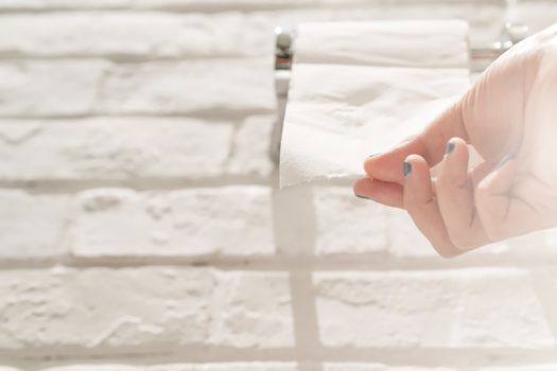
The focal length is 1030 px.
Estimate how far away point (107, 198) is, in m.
0.65
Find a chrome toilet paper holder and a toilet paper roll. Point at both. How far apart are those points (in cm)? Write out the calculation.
Chrome toilet paper holder: pixel (288, 56), depth: about 59.3 cm
Toilet paper roll: pixel (365, 92), depth: about 55.7 cm
Difference across the image: about 4.8 cm
Depth difference = 59.3 - 55.7 = 3.6 cm
Straight-line distance = sqrt(difference across the image^2 + depth difference^2) = sqrt(4.8^2 + 3.6^2) = 6.0 cm
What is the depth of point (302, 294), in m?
0.61
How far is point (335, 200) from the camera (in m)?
0.64
